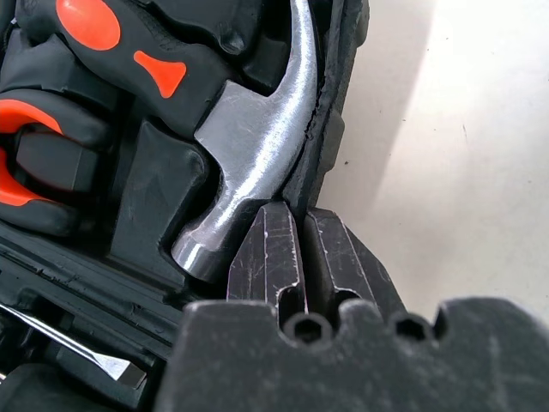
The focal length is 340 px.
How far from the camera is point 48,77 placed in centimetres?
13.2

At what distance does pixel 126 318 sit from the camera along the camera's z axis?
99 millimetres

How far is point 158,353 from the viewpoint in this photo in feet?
0.310

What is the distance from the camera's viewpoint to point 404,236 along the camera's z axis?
129mm

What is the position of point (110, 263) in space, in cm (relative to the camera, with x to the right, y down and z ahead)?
(-4.8, 1.8, 10.1)

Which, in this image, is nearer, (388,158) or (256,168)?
(256,168)

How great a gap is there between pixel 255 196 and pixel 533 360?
0.069 m

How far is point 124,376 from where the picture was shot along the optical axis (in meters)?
0.095

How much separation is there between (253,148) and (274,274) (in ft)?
0.140

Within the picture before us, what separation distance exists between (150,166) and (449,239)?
4.45 inches

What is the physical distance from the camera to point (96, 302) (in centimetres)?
10.1

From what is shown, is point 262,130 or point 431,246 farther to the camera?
point 431,246

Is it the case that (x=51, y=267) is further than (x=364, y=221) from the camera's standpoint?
No

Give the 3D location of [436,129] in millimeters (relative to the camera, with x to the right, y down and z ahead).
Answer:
(63, -29, 130)

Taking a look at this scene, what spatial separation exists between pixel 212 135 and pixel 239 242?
0.105ft

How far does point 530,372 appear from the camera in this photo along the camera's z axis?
35mm

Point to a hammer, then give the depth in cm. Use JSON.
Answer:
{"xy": [257, 128], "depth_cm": 9.3}

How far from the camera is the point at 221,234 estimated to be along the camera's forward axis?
9.6 cm
